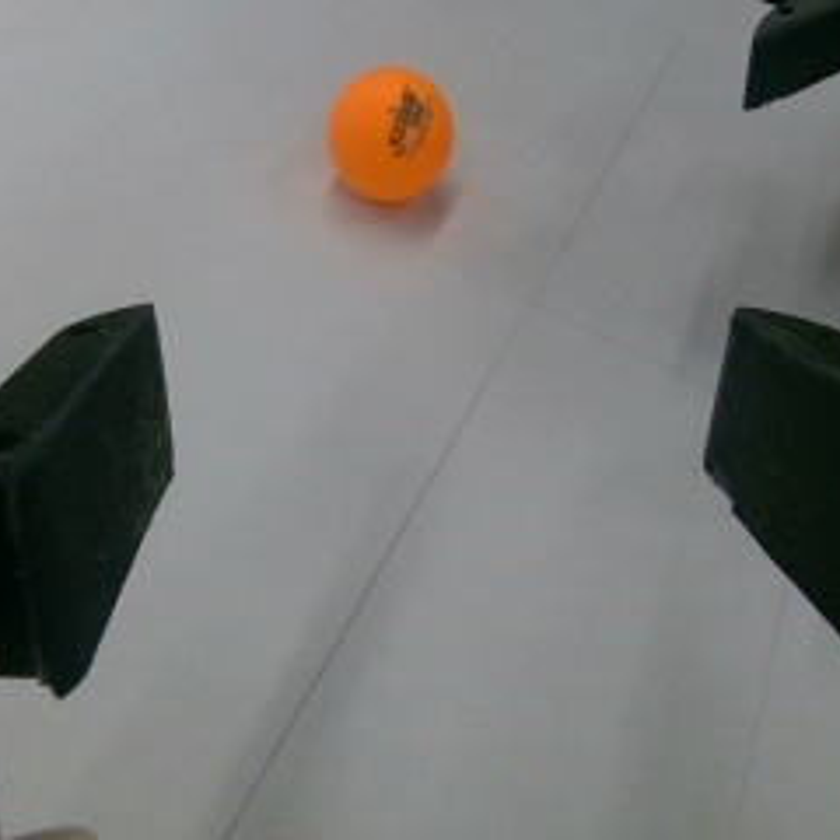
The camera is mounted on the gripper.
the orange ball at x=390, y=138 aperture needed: 1.5 inches
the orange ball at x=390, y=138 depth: 8.8 inches
